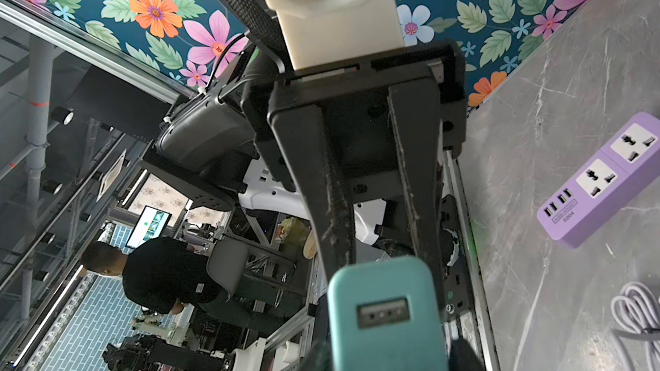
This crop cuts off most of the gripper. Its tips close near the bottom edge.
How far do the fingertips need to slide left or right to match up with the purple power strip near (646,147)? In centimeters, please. Right by 27.3 centimeters.
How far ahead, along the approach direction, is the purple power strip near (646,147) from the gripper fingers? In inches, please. 10.3 inches.
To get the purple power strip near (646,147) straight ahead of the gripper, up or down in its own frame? Down.
